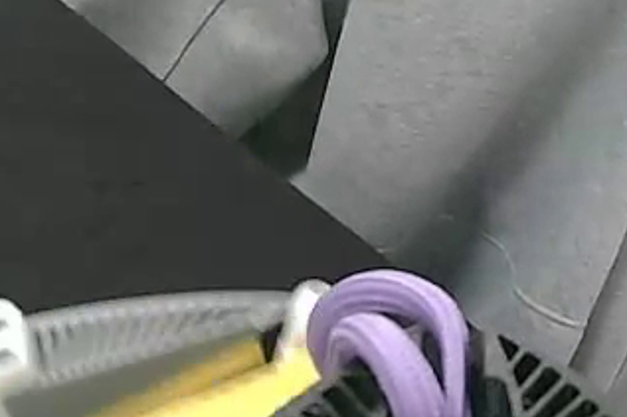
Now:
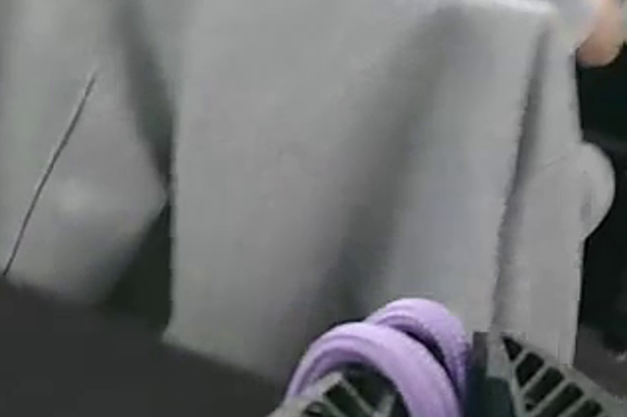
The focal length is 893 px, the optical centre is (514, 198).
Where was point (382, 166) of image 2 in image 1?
[541, 82]
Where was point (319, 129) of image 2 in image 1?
[491, 29]
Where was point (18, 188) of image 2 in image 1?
[191, 10]
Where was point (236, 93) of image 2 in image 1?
out of view
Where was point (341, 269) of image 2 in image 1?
[472, 172]
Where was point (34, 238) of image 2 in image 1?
[195, 61]
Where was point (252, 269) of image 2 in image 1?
[388, 148]
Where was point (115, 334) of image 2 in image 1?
[250, 177]
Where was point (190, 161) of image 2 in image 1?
[358, 27]
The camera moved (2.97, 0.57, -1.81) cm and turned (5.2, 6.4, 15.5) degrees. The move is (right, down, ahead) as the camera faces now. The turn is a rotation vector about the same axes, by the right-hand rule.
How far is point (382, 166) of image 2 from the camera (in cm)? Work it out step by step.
Same point in image 1: (541, 82)
Lens distortion: small
Corrected for the turn = (541, 82) rotated by (-5.2, -6.4, -15.5) degrees = (421, 173)
Shift in x = 421 - 382 = 39 px
Pixels from centre = 421 - 514 = -93 px
Depth = (focal length · move right - pixels from centre · move ahead) / shift = (893 · 2.97 - (-93) · (-1.81)) / 39 = (2652.21 - 168.33) / 39 = 2483.88 / 39 = 63.7 cm
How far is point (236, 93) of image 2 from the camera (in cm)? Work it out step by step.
Same point in image 1: out of view, so can't triangulate
Depth ≈ 61.6 cm
